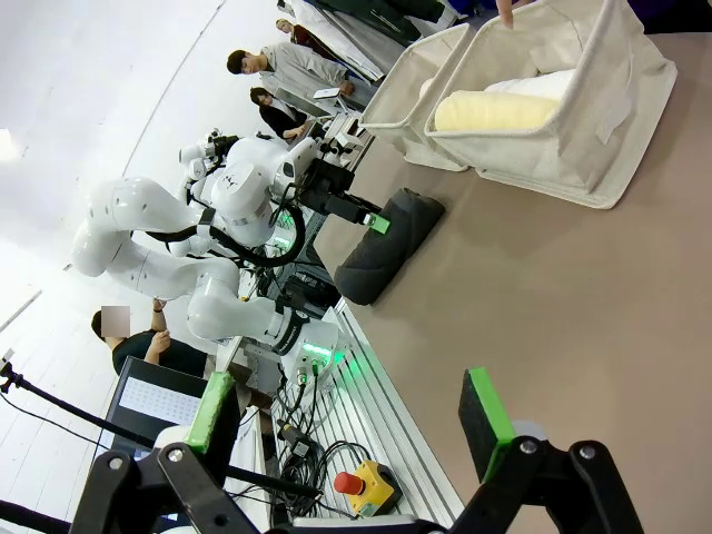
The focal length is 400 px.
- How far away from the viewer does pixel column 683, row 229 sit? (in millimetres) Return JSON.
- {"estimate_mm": 268}
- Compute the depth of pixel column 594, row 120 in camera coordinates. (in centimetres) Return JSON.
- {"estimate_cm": 30.9}
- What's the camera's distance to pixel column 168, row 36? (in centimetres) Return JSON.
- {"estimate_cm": 408.8}
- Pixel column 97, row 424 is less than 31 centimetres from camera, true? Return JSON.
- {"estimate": false}
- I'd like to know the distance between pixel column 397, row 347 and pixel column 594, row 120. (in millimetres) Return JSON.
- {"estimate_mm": 400}
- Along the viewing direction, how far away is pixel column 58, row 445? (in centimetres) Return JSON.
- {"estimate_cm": 211.5}
